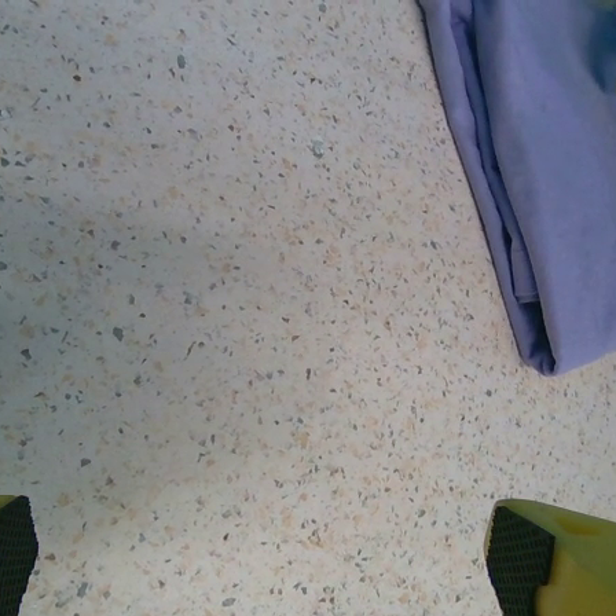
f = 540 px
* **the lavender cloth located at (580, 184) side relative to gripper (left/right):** Right
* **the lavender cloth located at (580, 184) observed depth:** 11.6 inches
